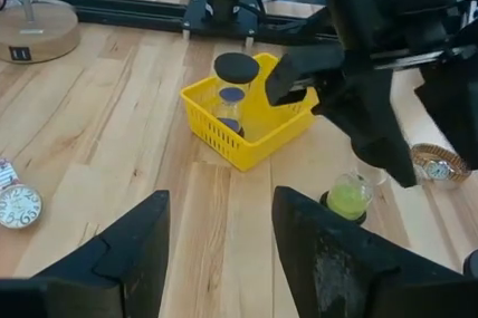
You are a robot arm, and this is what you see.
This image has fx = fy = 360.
Input: Moving the yellow basket @ column 268, row 121 horizontally to reach the small round watch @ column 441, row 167: right or left?
Output: Right.
Input: Compared with the small round watch, is the black cap @ column 236, row 65 on the right or the left in the picture?
Output: Left.
Input: If the yellow basket @ column 268, row 121 were slid to the black cap @ column 236, row 65, which way would it move in the image, down or up?
Output: Up.
Input: Tell me whether the black cap @ column 236, row 65 needs to go down or up in the image to reach the small round watch.
Output: Down.
Input: Is the black cap @ column 236, row 65 too wide to fit in the gripper, which opens to 0.08 m?
Output: No.
